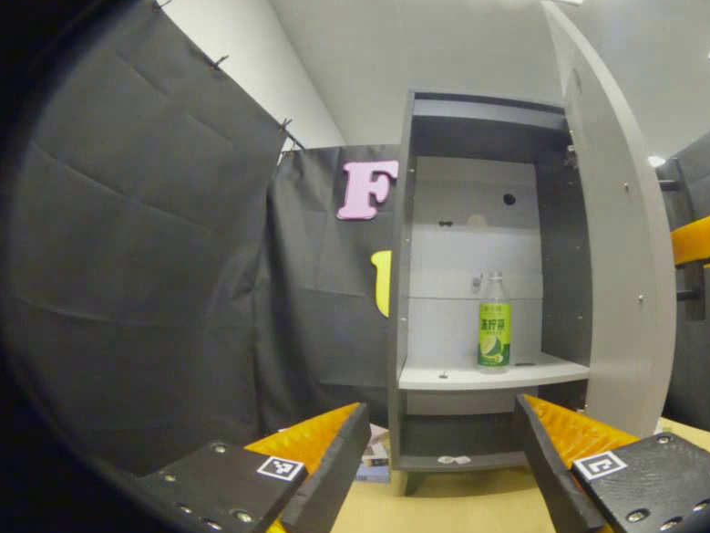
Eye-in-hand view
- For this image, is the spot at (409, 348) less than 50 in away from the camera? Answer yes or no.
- Yes
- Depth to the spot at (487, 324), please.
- 505 mm
